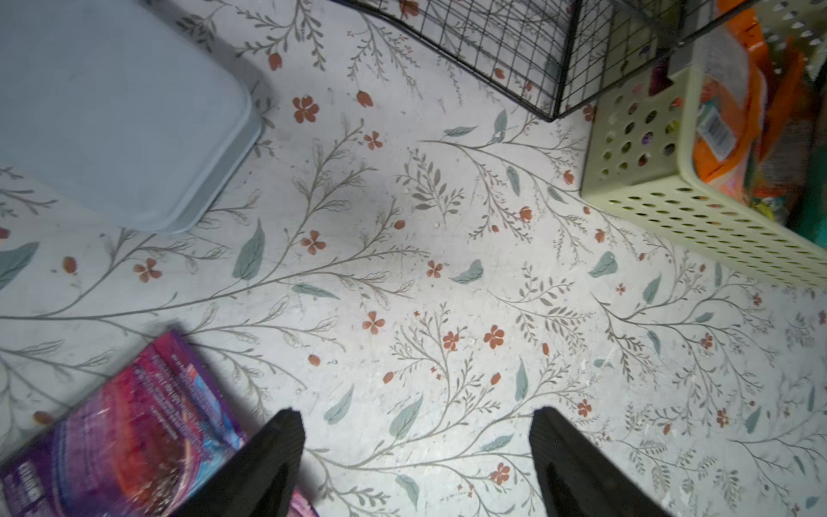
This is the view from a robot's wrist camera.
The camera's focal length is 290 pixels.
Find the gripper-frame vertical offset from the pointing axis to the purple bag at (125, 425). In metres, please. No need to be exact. Down: 0.04m.
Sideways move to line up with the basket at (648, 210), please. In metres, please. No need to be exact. Right: 0.18m.
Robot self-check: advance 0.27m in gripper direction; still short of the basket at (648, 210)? No.
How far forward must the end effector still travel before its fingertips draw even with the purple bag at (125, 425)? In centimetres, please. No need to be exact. 3cm.
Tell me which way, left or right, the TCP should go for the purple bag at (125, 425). Left.
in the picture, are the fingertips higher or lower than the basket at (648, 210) Lower.
